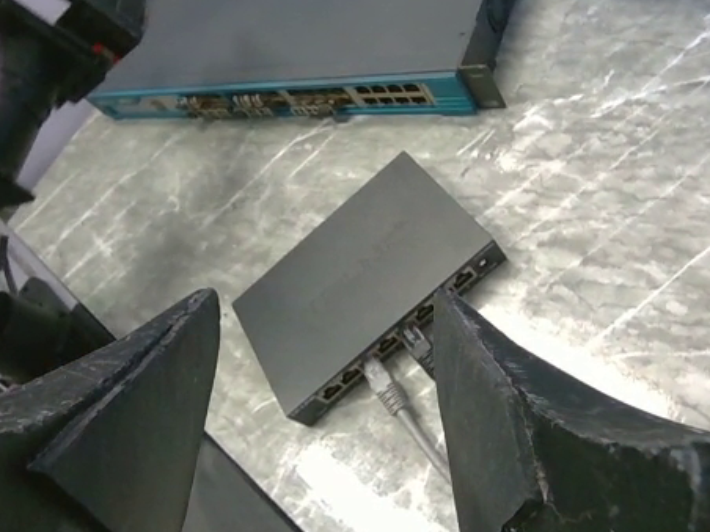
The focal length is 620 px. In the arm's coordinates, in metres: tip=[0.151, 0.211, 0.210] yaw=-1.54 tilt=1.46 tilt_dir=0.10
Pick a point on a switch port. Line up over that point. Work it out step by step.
Switch port: pixel (354, 374)
Going straight down, the gripper lands at: (555, 467)
Gap right in the image ≈ -0.103 m
Gap up in the image ≈ 0.060 m
Image right, in the arm's axes = (cos(yaw), sin(yaw)) = (cos(-1.54), sin(-1.54)) = (0.031, -1.000)
Image up, in the arm's axes = (-sin(yaw), cos(yaw)) = (1.000, 0.031)
Move = gap right · image right + gap up · image up = -0.103 · (0.031, -1.000) + 0.060 · (1.000, 0.031) = (0.057, 0.105) m
Target = tip + move = (0.151, 0.211) + (0.057, 0.105) = (0.208, 0.316) m
Distance to move = √(0.057² + 0.105²) = 0.119 m
Already lined up (within 0.02 m)? 0.119 ≥ 0.02, so no
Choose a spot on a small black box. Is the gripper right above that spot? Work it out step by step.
Small black box: pixel (365, 251)
Going straight down, the gripper lands at: (555, 467)
Gap right in the image ≈ -0.088 m
Gap up in the image ≈ 0.134 m
Image right, in the arm's axes = (cos(yaw), sin(yaw)) = (cos(-1.54), sin(-1.54)) = (0.031, -1.000)
Image up, in the arm's axes = (-sin(yaw), cos(yaw)) = (1.000, 0.031)
Move = gap right · image right + gap up · image up = -0.088 · (0.031, -1.000) + 0.134 · (1.000, 0.031) = (0.131, 0.092) m
Target = tip + move = (0.151, 0.211) + (0.131, 0.092) = (0.282, 0.303) m
Distance to move = √(0.131² + 0.092²) = 0.160 m
Lined up (within 0.02 m)? 0.160 ≥ 0.02, so no
